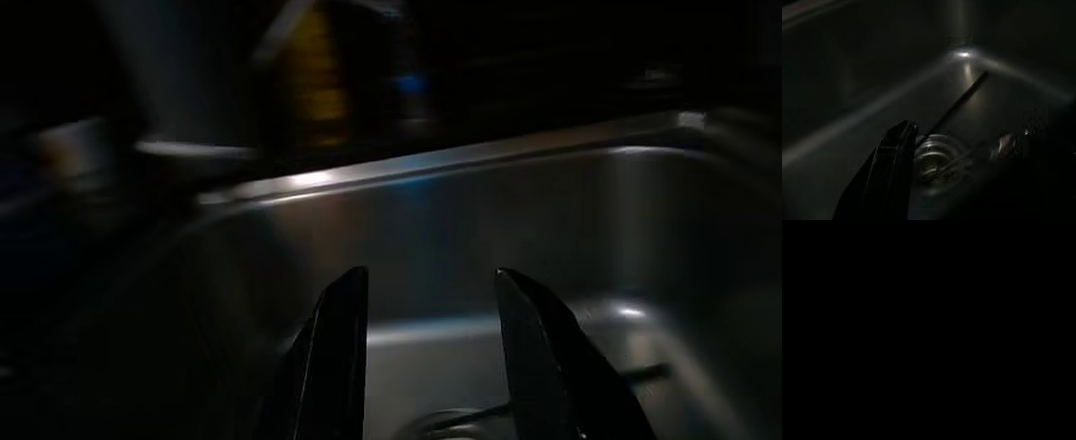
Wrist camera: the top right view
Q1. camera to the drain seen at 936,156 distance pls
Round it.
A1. 49 cm

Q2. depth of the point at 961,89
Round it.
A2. 56 cm

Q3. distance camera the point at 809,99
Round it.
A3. 48 cm

